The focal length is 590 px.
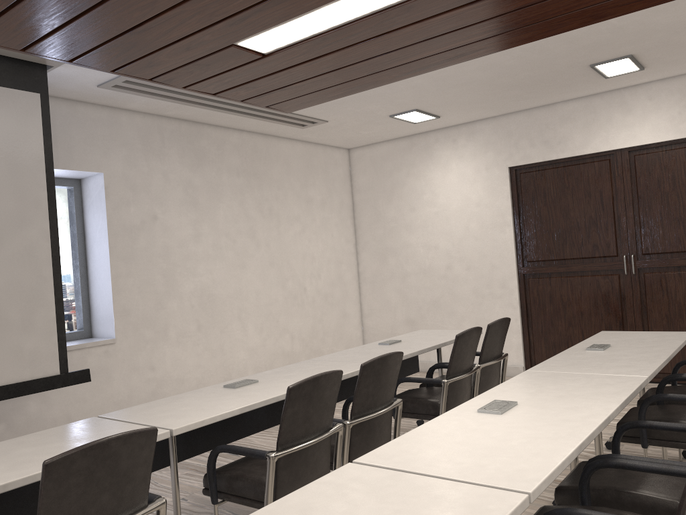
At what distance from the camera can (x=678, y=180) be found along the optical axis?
566cm

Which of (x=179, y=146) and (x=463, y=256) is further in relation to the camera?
(x=463, y=256)

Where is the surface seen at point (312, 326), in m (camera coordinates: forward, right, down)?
(7.12, -0.37, 0.82)

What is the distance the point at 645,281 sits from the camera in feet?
19.2

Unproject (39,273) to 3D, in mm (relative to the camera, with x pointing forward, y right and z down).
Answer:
(3985, -2038, 104)

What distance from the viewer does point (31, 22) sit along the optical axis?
2.38 metres

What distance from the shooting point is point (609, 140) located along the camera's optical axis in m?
5.97

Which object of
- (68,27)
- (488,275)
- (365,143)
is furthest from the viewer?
(365,143)

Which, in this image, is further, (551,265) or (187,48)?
(551,265)

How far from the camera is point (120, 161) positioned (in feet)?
17.2

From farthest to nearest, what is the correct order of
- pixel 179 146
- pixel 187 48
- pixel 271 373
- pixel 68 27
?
pixel 179 146 > pixel 271 373 > pixel 187 48 > pixel 68 27

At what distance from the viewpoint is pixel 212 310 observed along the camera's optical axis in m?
5.94

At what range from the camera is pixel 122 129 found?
5.27m

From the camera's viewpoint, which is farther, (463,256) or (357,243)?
(357,243)

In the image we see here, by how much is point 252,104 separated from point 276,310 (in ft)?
10.7

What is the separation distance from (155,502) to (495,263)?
5.35m

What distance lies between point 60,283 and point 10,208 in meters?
0.59

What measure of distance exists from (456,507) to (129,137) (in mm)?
4742

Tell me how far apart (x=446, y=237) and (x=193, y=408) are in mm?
4827

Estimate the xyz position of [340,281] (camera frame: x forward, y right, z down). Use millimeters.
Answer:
(7615, -30, 302)

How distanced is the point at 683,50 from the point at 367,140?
11.8 feet

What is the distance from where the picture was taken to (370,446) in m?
3.04

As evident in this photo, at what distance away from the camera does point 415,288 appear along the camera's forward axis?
7.41 meters
